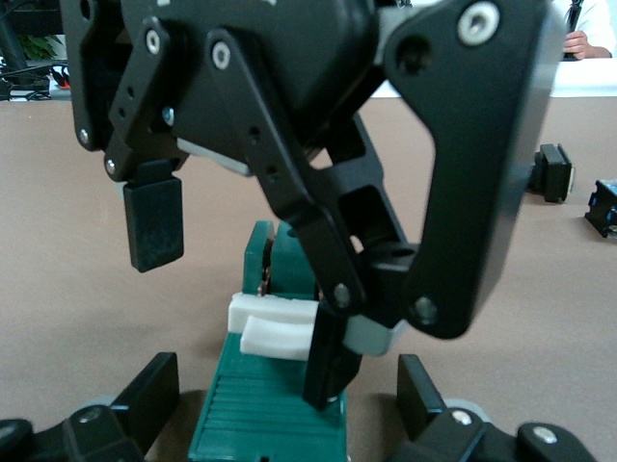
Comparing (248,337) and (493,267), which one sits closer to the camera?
(493,267)

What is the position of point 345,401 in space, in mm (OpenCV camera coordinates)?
(10, 51, 114)

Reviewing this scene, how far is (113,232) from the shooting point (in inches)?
10.37

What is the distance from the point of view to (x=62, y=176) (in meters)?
0.354

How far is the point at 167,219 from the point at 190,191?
182 millimetres

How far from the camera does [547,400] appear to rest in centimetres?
14.7

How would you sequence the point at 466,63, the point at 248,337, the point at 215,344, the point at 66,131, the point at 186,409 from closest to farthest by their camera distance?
the point at 466,63 → the point at 248,337 → the point at 186,409 → the point at 215,344 → the point at 66,131

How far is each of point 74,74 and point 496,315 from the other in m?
0.211

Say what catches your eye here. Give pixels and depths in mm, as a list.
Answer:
- white lever (274, 323): 121 mm

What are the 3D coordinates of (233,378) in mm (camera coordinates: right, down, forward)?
(-25, 46, 120)

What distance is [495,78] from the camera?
0.199ft

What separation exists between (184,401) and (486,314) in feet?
0.487

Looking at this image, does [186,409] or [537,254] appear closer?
[186,409]

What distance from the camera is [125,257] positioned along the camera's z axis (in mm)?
236

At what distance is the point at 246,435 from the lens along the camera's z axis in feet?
0.341

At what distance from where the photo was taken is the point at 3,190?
328 mm

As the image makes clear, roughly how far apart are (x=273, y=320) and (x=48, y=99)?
0.811m

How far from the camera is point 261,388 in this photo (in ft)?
0.384
